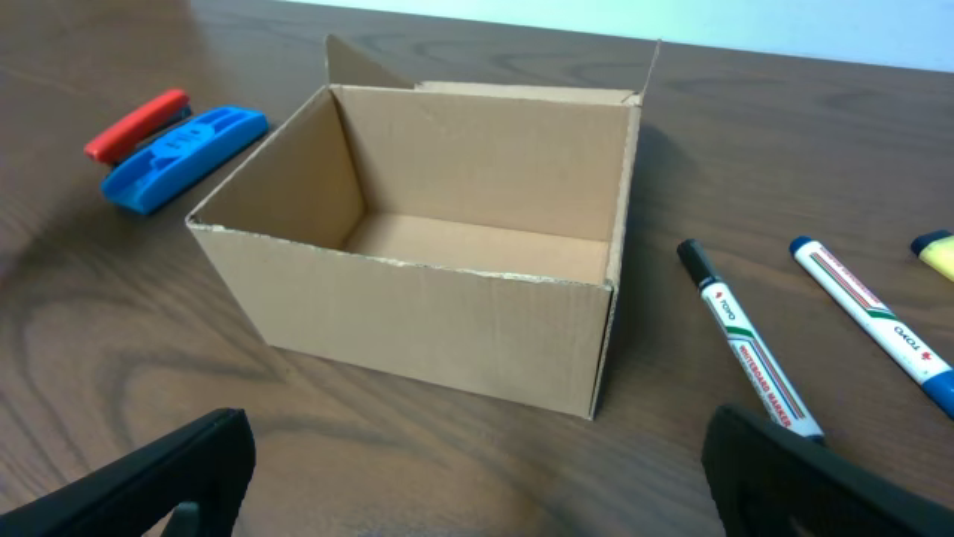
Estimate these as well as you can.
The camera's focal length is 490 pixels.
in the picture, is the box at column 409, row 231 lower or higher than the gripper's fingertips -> higher
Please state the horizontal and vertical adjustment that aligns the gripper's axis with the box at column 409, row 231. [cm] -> 4.6 cm left, then 4.9 cm down
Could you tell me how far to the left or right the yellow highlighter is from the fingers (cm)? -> 26.9 cm right
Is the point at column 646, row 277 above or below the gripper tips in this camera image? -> above
